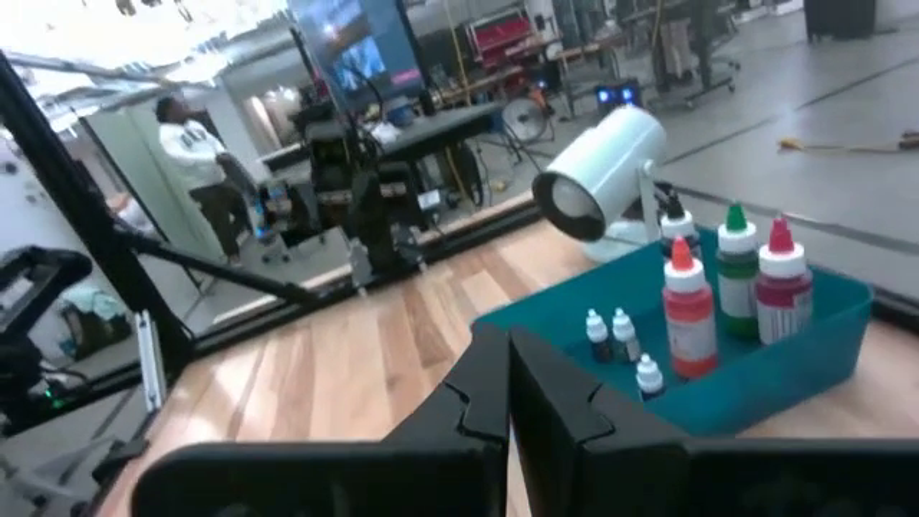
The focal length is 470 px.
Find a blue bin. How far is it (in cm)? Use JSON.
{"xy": [767, 378], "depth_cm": 31.0}
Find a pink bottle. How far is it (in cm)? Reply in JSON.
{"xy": [786, 279], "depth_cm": 32.6}
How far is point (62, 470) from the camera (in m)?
2.12
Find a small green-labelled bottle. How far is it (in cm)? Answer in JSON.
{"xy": [738, 259], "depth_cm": 37.2}
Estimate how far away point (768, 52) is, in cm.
426.6
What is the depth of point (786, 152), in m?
3.09
